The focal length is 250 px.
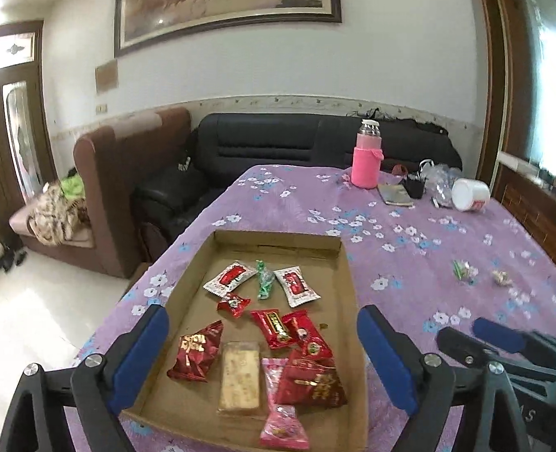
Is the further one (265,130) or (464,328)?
(265,130)

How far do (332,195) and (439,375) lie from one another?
22.51 inches

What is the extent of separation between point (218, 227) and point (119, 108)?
2.197 metres

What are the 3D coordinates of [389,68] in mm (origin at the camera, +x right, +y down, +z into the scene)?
(794, -1108, 1387)

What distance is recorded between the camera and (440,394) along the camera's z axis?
1.92 inches

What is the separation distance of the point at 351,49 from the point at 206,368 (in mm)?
1883

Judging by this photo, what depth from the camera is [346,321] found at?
271mm

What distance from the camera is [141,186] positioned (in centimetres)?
127.5

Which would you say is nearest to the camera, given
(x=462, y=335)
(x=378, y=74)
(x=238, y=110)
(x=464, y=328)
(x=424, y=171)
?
(x=462, y=335)

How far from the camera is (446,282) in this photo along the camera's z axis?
0.337m

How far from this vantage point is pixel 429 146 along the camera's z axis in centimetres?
138.8

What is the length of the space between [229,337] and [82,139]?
4.025 feet

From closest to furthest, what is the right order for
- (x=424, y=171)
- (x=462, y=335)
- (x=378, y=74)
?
(x=462, y=335)
(x=424, y=171)
(x=378, y=74)

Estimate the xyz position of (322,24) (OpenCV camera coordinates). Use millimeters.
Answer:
(326, -1390, 1309)

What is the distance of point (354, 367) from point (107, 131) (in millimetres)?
1372

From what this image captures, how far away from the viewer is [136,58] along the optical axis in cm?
155.4

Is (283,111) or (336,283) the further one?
(283,111)

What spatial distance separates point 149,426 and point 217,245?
0.289 metres

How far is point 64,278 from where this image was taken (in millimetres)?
1333

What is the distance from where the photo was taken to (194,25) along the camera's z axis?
4.548 ft

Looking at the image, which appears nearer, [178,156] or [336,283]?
[336,283]

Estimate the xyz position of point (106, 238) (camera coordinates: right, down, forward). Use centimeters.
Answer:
(-96.5, 5.9, 118.1)

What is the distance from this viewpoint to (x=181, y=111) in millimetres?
1661
